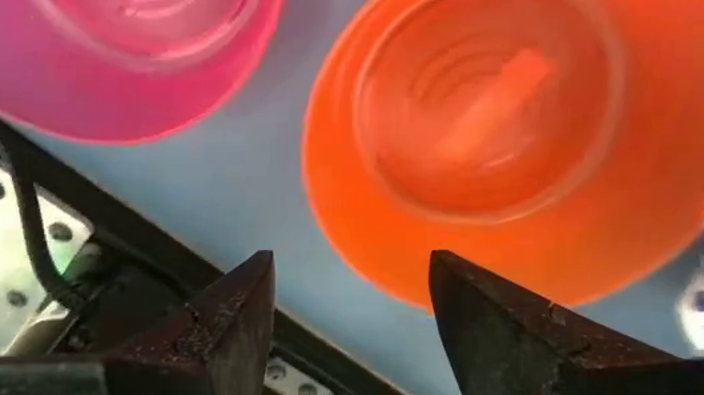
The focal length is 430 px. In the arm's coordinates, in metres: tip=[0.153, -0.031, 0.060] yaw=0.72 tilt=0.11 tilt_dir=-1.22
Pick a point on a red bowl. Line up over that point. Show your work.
Red bowl: at (510, 100)
Going straight down, the gripper lands at: (347, 176)
Gap right in the picture ≈ 0.056 m
Gap up in the picture ≈ 0.028 m
Picture right, in the arm's axes = (cos(yaw), sin(yaw)) = (cos(0.72), sin(0.72)) = (0.752, 0.659)
Picture up, in the arm's axes = (-sin(yaw), cos(yaw)) = (-0.659, 0.752)
Move = gap right × picture right + gap up × picture up = 0.056 × (0.752, 0.659) + 0.028 × (-0.659, 0.752) = (0.024, 0.058) m
Goal = tip + move = (0.153, -0.031) + (0.024, 0.058) = (0.177, 0.027) m
Length of the move = √(0.024² + 0.058²) = 0.063 m
Lined up to begin with (within 0.02 m)? 0.063 ≥ 0.02, so no
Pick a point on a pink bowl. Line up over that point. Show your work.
Pink bowl: at (139, 19)
Going straight down, the gripper lands at: (347, 176)
Gap right in the picture ≈ -0.074 m
Gap up in the picture ≈ 0.055 m
Picture right, in the arm's axes = (cos(yaw), sin(yaw)) = (cos(0.72), sin(0.72)) = (0.752, 0.659)
Picture up, in the arm's axes = (-sin(yaw), cos(yaw)) = (-0.659, 0.752)
Move = gap right × picture right + gap up × picture up = -0.074 × (0.752, 0.659) + 0.055 × (-0.659, 0.752) = (-0.092, -0.007) m
Goal = tip + move = (0.153, -0.031) + (-0.092, -0.007) = (0.061, -0.038) m
Length of the move = √((-0.092)² + (-0.007)²) = 0.092 m
Lined up to begin with (within 0.02 m)? 0.092 ≥ 0.02, so no
